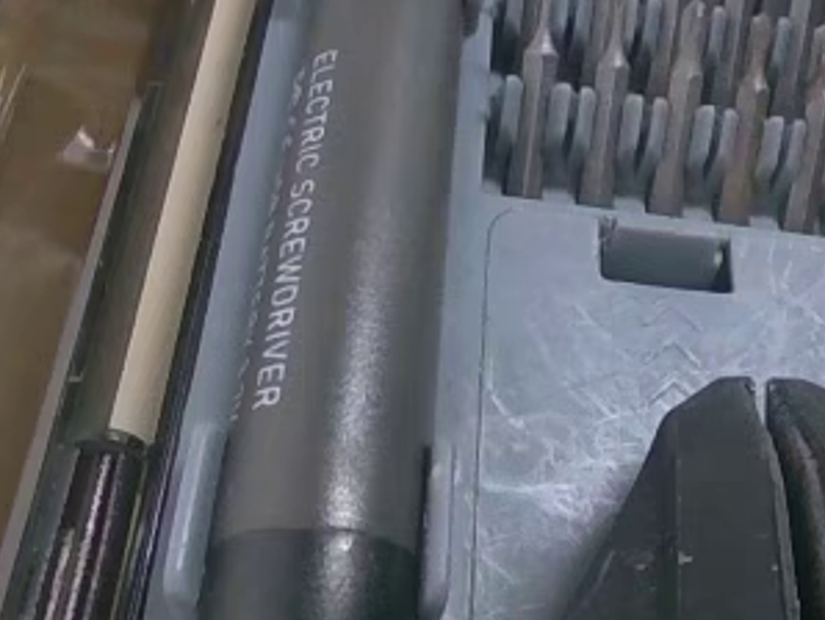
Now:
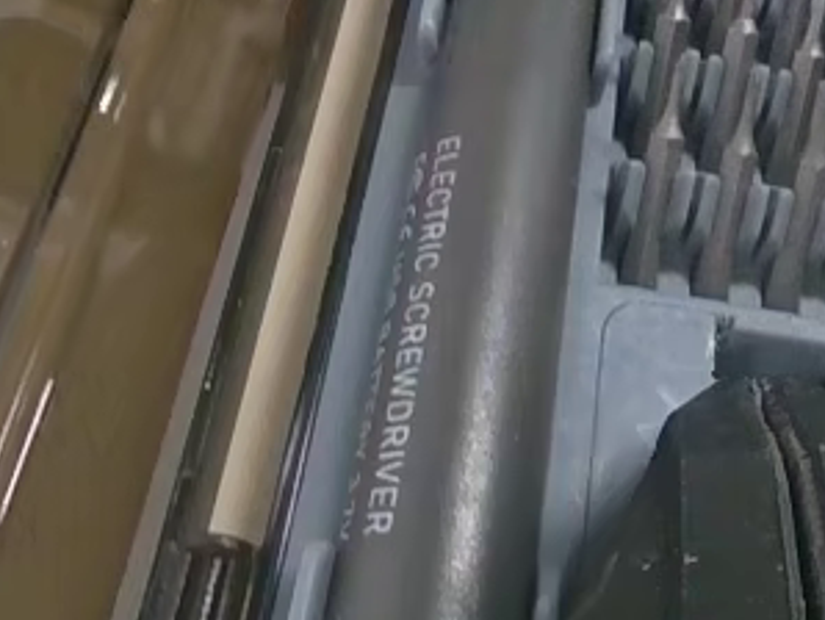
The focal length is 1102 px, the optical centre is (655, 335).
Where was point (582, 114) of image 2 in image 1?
[459, 43]
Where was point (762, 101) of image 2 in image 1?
[634, 25]
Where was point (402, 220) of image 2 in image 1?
[284, 132]
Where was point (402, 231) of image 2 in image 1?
[284, 141]
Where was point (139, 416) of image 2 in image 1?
[21, 345]
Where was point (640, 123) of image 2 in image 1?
[517, 51]
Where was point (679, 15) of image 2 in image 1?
out of view
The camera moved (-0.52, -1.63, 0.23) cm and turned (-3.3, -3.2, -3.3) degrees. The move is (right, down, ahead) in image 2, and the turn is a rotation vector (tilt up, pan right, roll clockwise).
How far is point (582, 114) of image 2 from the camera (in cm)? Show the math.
In image 1: (459, 43)
Lens distortion: small
With the camera's turn undone = (459, 43) rotated by (3.3, 3.2, 3.3) degrees = (538, -33)
Shift in y = -33 - 114 = -147 px
Pixels from centre = -33 - 335 = -368 px
Depth = (focal length * move down - pixels from centre * move ahead) / shift = (1102 * (-1.63) - (-368) * 0.23) / (-147) = (-1796.26 - (-84.64)) / (-147) = -1711.62 / (-147) = 11.6 cm
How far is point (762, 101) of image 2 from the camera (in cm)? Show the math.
In image 1: (634, 25)
Lens distortion: small
With the camera's turn undone = (634, 25) rotated by (3.3, 3.2, 3.3) degrees = (716, -44)
Shift in y = -44 - 101 = -145 px
Pixels from centre = -44 - 335 = -379 px
Depth = (focal length * move down - pixels from centre * move ahead) / shift = (1102 * (-1.63) - (-379) * 0.23) / (-145) = (-1796.26 - (-87.17)) / (-145) = -1709.09 / (-145) = 11.8 cm
